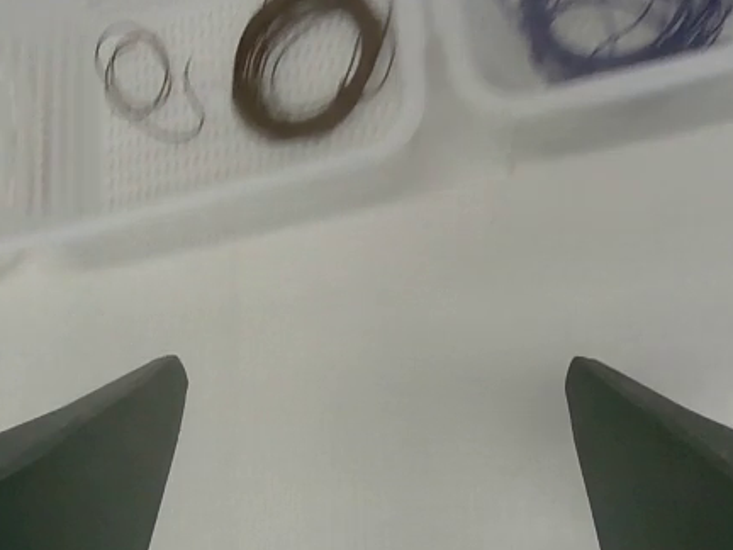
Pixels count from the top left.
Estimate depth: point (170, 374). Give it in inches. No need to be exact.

roughly 6 inches

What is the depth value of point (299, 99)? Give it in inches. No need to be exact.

roughly 21 inches

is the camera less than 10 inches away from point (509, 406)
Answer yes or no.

no

